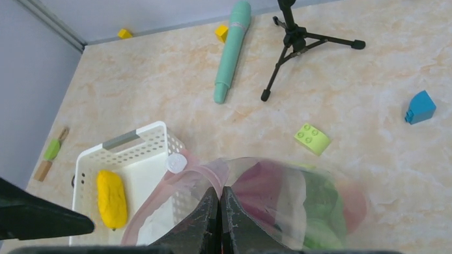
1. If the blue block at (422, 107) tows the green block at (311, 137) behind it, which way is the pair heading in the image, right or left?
Right.
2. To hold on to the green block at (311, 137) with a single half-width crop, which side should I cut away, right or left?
Left.
